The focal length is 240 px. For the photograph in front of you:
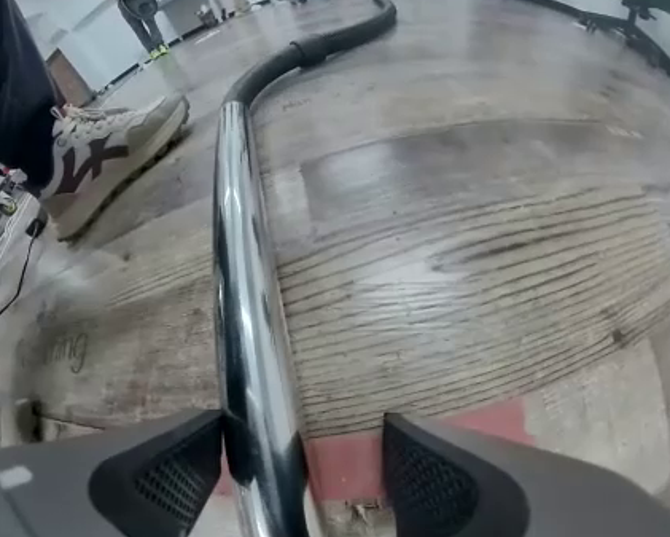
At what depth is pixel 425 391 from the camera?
11.4 centimetres

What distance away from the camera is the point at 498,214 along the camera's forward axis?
15.6cm

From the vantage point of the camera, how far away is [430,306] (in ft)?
0.45

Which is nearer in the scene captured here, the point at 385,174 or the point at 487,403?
the point at 487,403

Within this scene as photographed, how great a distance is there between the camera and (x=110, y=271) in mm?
195

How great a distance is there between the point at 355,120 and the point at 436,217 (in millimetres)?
141

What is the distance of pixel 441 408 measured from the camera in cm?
10.8

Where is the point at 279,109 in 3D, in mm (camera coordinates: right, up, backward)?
(-64, 201, -272)

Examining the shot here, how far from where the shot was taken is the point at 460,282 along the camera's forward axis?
0.14 metres

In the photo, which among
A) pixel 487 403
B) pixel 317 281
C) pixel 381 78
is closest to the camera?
pixel 487 403

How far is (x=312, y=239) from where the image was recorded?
0.561 feet

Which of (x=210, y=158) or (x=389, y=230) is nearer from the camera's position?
(x=389, y=230)

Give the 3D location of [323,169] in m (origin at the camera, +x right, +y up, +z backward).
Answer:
(-0.008, 0.086, -0.205)

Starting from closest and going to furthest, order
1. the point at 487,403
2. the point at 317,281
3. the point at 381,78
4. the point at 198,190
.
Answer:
the point at 487,403
the point at 317,281
the point at 198,190
the point at 381,78

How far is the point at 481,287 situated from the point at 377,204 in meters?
0.09

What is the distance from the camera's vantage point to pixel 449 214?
0.16m

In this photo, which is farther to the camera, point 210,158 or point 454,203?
point 210,158

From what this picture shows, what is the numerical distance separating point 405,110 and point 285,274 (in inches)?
8.28

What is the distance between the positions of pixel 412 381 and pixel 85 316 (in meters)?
0.32

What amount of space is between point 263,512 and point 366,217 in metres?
0.18

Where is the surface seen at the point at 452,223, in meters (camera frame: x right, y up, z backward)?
(0.080, 0.031, -0.159)

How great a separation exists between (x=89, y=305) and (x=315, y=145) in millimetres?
293

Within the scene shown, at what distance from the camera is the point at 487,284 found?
135 millimetres
